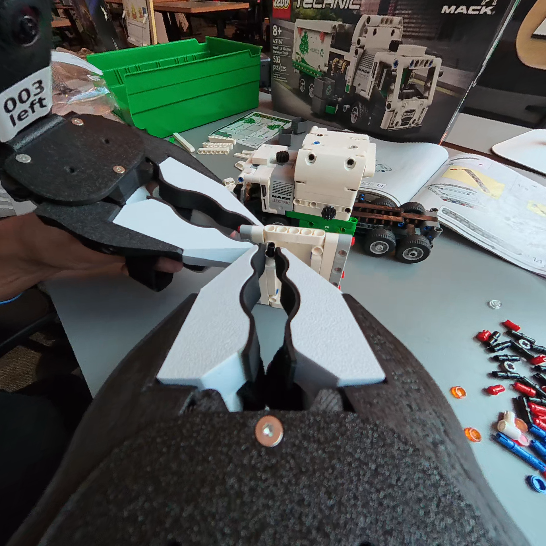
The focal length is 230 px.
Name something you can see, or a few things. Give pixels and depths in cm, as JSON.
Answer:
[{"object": "white frame panel", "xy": [307, 254], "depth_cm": 15.0}, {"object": "small black pin", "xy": [270, 246], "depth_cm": 14.0}, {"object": "worktop", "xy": [428, 295], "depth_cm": 21.7}]

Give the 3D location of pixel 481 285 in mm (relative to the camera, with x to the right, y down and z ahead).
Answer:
(201, 13, 221)

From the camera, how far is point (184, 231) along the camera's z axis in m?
0.14

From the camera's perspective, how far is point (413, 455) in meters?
0.05

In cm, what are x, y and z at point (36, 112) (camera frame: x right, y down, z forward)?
(-12.7, -8.6, 12.3)

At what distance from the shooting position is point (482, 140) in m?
0.41

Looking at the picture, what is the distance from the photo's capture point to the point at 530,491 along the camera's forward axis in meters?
0.13

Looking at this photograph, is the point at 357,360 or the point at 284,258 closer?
the point at 357,360

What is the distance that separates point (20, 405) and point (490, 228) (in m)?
0.53

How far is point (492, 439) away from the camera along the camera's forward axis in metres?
0.15

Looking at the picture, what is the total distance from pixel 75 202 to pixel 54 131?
0.168 ft

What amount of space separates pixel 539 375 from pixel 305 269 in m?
0.20

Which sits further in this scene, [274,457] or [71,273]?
[71,273]

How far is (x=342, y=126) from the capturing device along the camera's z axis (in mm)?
447

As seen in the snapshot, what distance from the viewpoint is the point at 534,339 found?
0.19 meters

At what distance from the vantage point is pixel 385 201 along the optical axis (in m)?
0.26

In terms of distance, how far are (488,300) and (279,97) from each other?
1.729 feet

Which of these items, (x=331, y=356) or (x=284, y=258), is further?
(x=284, y=258)
